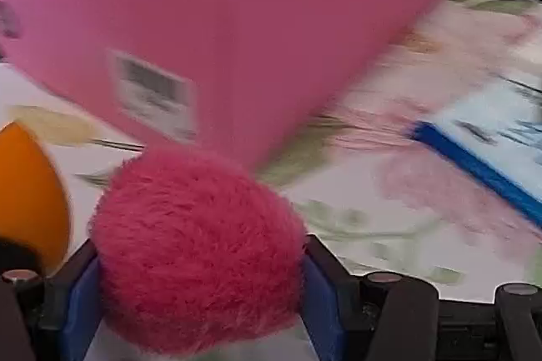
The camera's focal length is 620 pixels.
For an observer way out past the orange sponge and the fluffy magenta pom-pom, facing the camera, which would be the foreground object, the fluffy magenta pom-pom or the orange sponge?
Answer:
the orange sponge
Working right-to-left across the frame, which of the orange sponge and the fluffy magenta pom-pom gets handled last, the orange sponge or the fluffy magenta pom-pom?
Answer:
the orange sponge
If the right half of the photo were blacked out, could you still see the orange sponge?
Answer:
yes
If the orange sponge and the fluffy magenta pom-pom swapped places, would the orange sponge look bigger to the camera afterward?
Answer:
yes
